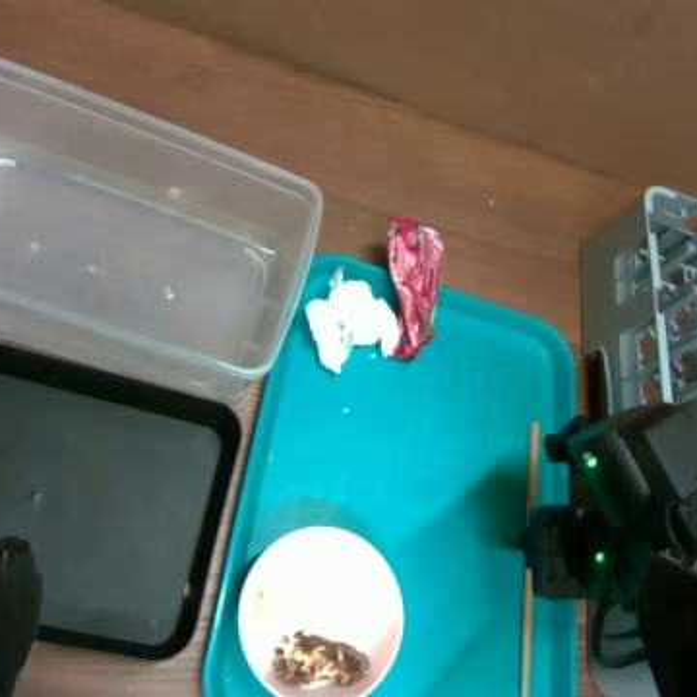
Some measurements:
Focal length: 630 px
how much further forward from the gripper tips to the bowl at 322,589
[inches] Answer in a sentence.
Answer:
In the gripper's forward direction, the gap from the tips to the bowl at 322,589 measures 11.0 inches.
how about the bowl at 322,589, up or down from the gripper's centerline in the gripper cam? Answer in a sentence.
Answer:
To line up on the bowl at 322,589, the camera view shows the gripper should go down.
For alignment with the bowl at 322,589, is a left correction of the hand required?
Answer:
Yes
